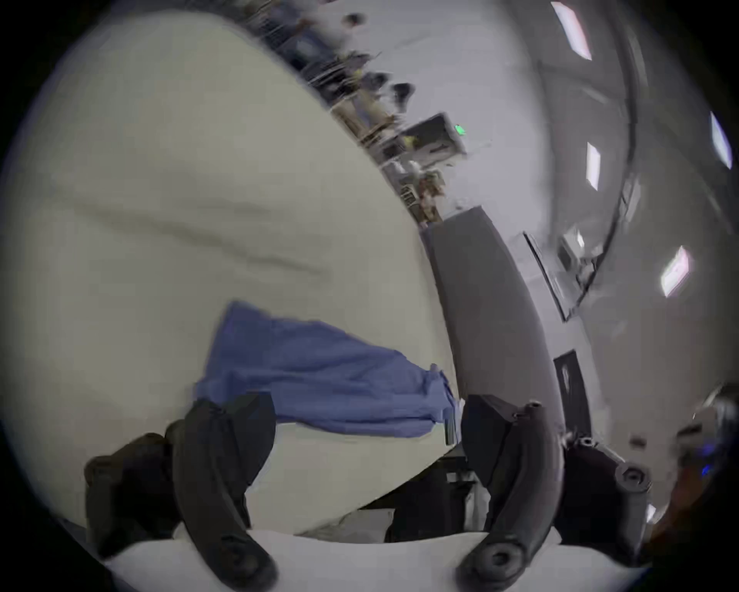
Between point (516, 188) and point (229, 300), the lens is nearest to point (229, 300).
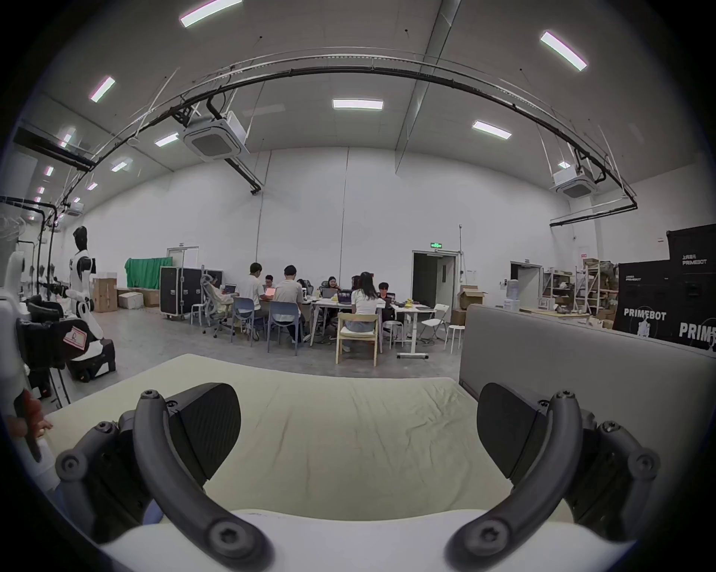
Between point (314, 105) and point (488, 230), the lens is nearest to point (314, 105).
